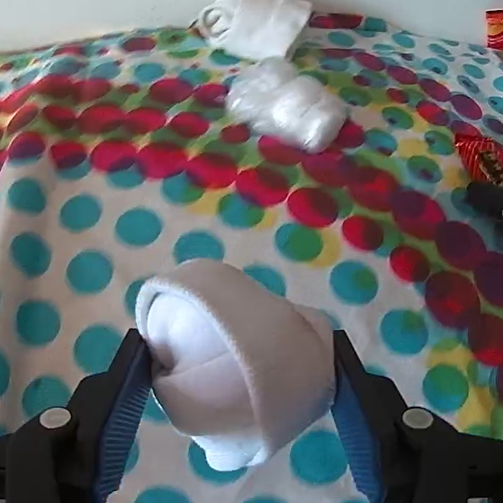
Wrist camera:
A mislabeled point sits on the candy at <485, 161> although it was supposed to mark the rolled white sock at <235, 368>. Is the mistake an offset to the right or left?
Answer:
Right
To bring the rolled white sock at <235, 368> into the middle of the view after focusing on the candy at <485, 161>, should I tell the operator to pan right or left?
Answer:
Left
Would the lens need a shorter focus distance for the candy at <485, 161> than for the rolled white sock at <235, 368>?
Answer:
No
